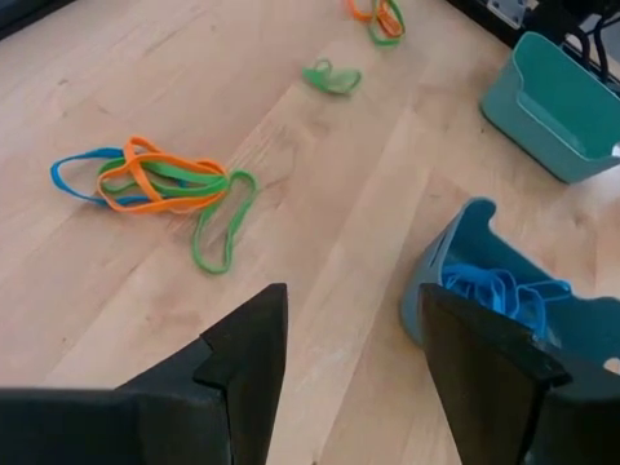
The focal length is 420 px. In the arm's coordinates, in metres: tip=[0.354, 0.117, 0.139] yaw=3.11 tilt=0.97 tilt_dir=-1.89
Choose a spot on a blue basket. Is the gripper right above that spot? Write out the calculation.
Blue basket: pixel (592, 324)
Spot straight below the gripper: (233, 405)
Offset right in the picture ≈ 0.248 m
Offset up in the picture ≈ 0.066 m
Picture right, in the arm's axes = (cos(yaw), sin(yaw)) = (cos(3.11), sin(3.11)) = (-1.000, 0.032)
Picture up, in the arm's axes = (-sin(yaw), cos(yaw)) = (-0.032, -1.000)
Move = offset right × picture right + offset up × picture up = 0.248 × (-1.000, 0.032) + 0.066 × (-0.032, -1.000) = (-0.250, -0.058) m
Goal = tip + move = (0.354, 0.117) + (-0.250, -0.058) = (0.104, 0.059) m
Length of the move = √((-0.250)² + (-0.058)²) = 0.257 m
Lined up (within 0.02 m)? 0.257 ≥ 0.02, so no
